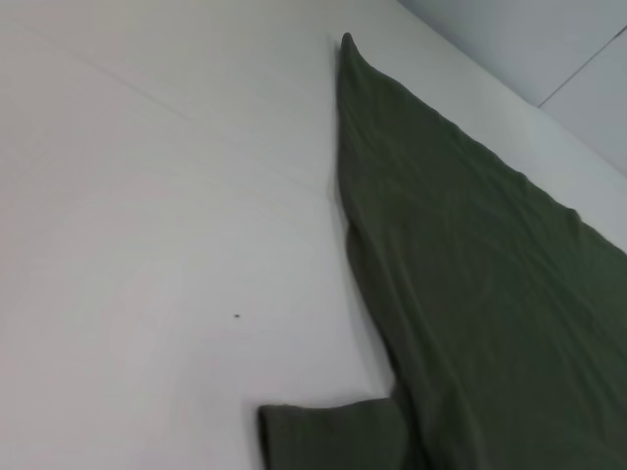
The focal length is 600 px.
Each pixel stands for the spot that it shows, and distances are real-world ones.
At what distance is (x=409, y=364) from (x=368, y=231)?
112 millimetres

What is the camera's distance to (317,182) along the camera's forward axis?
0.403 metres

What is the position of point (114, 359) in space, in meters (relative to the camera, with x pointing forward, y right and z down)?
(0.224, -0.072, 0.045)

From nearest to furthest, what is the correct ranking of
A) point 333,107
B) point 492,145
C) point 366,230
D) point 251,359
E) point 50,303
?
point 50,303
point 251,359
point 366,230
point 333,107
point 492,145

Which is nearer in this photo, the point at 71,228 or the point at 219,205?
the point at 71,228

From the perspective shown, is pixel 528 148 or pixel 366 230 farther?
pixel 528 148

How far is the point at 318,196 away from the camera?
39.2 cm

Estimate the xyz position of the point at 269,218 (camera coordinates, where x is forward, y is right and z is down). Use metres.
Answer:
(0.342, -0.021, -0.012)

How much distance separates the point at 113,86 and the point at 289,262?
0.450 ft

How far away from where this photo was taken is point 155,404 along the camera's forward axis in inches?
8.75

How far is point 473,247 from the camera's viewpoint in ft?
1.589

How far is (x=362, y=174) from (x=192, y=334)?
0.756 ft

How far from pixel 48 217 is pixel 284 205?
0.147 metres

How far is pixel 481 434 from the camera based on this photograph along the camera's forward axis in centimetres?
32.6

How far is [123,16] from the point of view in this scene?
1.255ft

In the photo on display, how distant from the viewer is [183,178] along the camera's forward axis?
0.317 meters

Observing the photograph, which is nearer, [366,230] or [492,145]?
[366,230]

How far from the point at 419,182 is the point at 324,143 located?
102mm

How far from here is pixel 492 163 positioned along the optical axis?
642 millimetres

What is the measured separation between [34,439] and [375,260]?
9.19 inches

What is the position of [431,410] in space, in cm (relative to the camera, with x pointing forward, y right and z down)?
(29.7, 6.2, 8.5)

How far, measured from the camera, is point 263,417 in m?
0.249

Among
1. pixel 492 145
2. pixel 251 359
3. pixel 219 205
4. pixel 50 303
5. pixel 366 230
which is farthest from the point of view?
pixel 492 145
